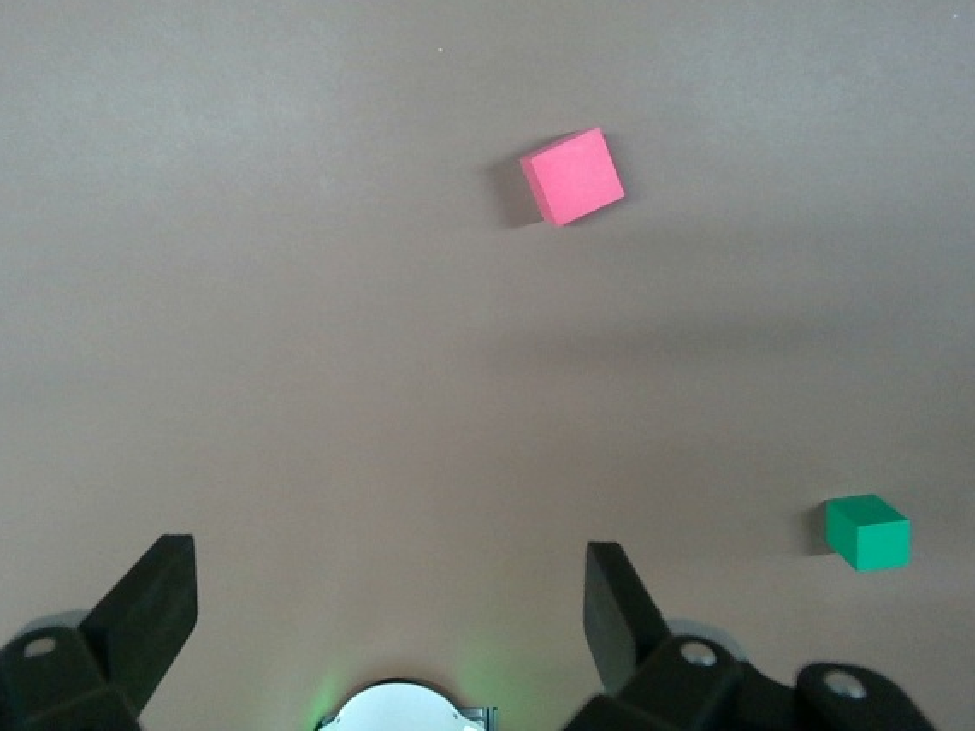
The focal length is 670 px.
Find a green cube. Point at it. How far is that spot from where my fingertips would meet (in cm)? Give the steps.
Where the fingertips would meet: pixel (391, 578), depth ≈ 16.4 cm
Green cube: pixel (866, 529), depth ≈ 61.6 cm
Ahead = object depth − fingertip depth = 61.6 − 16.4 = 45.2 cm
Right of the fingertips ≈ 41.7 cm
Down from the fingertips ≈ 12.7 cm
Straight-line distance = √(ahead² + right² + down²) = √(45.2² + 41.7² + 12.7²) = 62.8 cm
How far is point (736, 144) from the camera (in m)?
0.58
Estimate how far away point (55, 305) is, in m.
0.61
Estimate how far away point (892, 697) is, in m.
0.09
